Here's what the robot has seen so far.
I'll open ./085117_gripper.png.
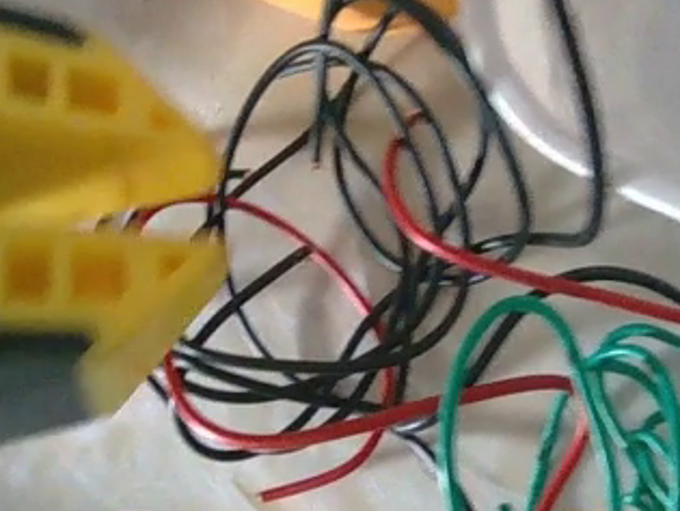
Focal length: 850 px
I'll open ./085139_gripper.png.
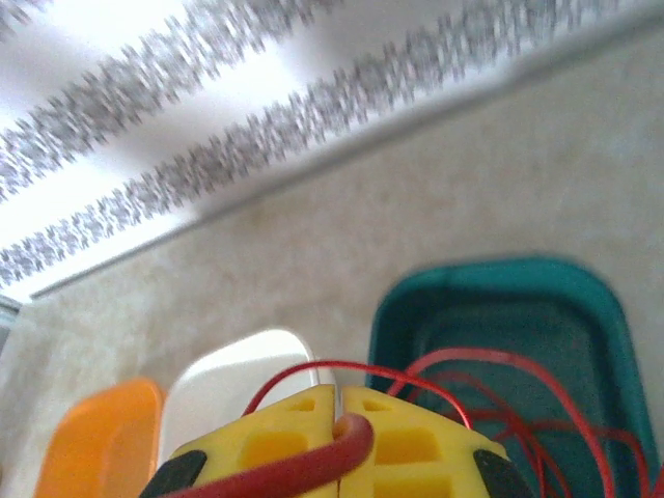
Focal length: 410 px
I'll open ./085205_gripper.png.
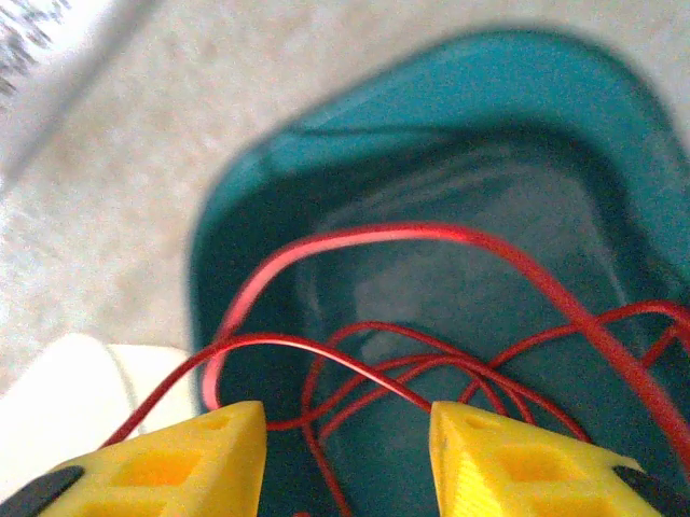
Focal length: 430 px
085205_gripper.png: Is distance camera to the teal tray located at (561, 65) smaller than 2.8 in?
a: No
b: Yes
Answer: a
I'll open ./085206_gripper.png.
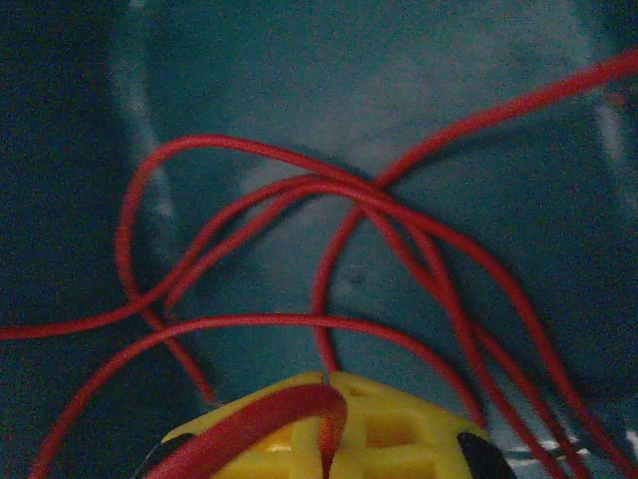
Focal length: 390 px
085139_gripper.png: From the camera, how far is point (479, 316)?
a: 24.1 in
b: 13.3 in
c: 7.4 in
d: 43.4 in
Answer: b
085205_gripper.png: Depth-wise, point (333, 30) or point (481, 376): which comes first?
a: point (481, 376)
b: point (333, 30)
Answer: a
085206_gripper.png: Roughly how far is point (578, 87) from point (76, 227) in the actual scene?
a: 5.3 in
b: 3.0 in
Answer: a
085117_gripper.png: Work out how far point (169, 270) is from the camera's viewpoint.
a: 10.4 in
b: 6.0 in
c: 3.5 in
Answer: b
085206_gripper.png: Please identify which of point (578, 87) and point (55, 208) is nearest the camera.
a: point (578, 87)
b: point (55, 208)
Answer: a
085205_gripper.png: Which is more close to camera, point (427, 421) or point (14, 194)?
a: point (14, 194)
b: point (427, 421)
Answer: b
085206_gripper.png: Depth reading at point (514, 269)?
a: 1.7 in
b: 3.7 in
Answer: b
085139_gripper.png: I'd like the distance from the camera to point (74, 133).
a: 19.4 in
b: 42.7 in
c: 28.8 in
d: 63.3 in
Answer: a
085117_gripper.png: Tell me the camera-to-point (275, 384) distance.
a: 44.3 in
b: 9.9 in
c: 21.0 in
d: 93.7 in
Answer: b
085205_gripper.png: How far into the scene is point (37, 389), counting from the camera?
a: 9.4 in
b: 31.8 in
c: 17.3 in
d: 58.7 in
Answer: a
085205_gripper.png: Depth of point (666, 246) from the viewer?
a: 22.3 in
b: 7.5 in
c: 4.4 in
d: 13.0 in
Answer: c
